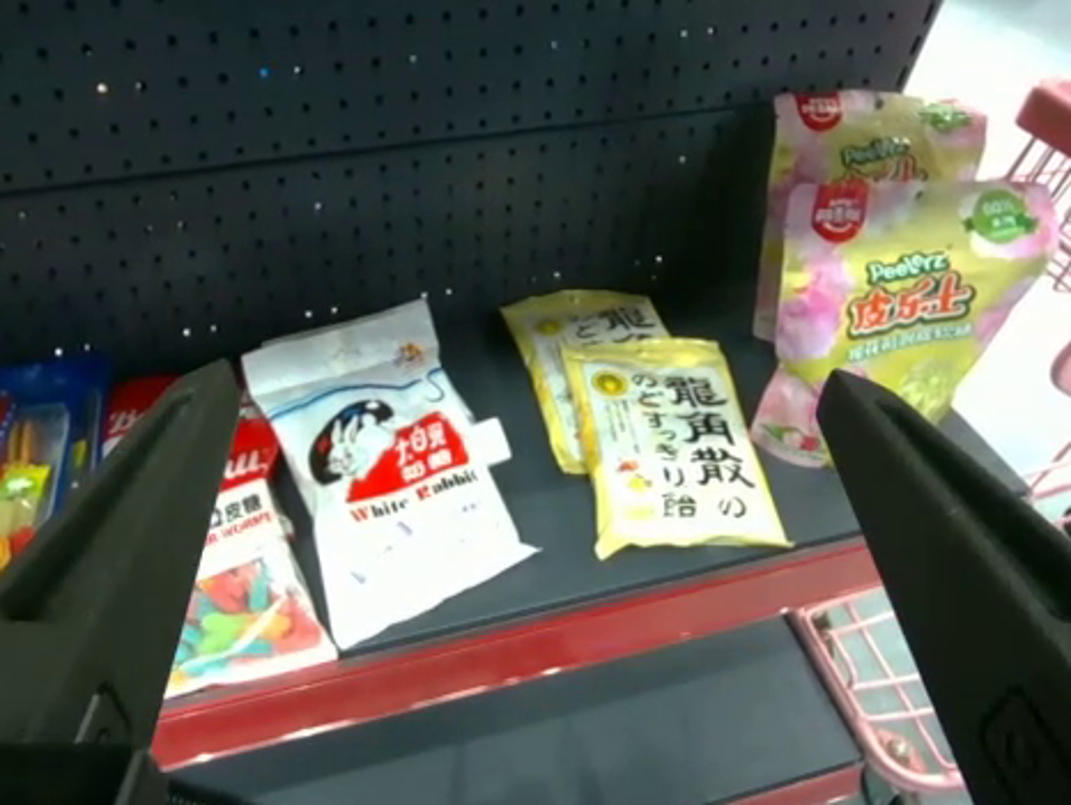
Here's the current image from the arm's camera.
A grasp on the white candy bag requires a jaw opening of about 12 cm.
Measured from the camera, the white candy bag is 52 cm away.
